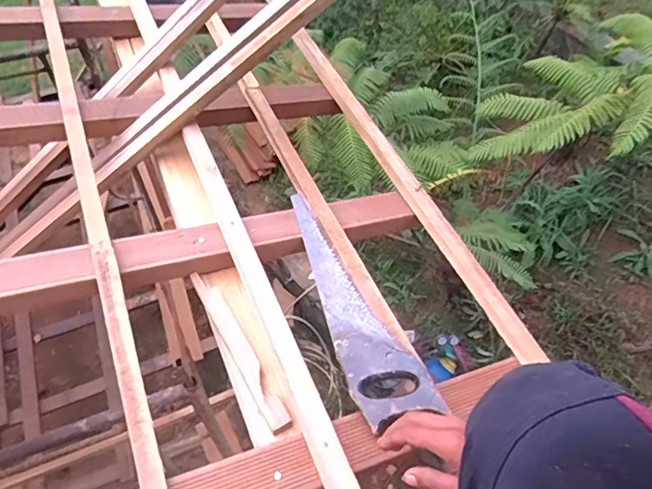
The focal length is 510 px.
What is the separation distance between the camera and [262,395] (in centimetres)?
72.4

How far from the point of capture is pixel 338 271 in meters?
0.822

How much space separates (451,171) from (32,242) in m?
1.642

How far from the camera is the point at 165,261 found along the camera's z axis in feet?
2.577

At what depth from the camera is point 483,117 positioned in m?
2.368

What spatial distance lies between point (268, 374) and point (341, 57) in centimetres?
168.2

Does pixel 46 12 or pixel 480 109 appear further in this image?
pixel 480 109

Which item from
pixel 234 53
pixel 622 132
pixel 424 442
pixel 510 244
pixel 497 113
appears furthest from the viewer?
pixel 497 113

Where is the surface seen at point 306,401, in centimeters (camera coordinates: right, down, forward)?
(-2.6, 20.4, 66.5)

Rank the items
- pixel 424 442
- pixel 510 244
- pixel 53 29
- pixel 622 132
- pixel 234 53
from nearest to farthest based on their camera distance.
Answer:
pixel 424 442, pixel 234 53, pixel 53 29, pixel 622 132, pixel 510 244

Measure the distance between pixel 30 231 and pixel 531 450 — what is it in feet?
3.342

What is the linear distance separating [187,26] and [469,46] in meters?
2.014

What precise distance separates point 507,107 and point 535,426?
2.146 metres

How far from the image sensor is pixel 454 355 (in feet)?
9.337

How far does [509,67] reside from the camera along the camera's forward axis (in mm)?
2686

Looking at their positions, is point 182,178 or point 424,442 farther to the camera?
point 182,178

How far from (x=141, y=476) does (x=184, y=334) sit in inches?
78.35

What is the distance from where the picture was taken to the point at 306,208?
0.902m

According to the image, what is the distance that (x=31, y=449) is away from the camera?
4.004ft

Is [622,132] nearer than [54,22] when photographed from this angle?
No

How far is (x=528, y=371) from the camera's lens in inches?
14.15

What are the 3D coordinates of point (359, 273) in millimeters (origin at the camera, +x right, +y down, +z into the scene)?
(52, 46, 815)

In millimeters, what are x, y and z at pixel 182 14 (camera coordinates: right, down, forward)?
(-310, -495, 1086)
